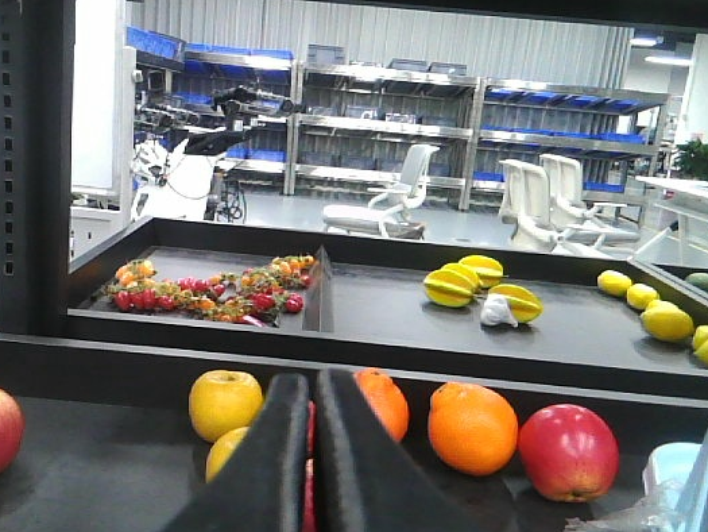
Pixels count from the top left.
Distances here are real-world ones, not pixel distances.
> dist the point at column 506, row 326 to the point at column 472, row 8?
approx. 0.549 m
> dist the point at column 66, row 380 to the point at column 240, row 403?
approx. 0.225 m
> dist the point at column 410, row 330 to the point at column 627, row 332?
approx. 0.419 m
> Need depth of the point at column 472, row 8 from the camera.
approx. 1.046 m
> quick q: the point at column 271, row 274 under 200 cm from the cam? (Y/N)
Y
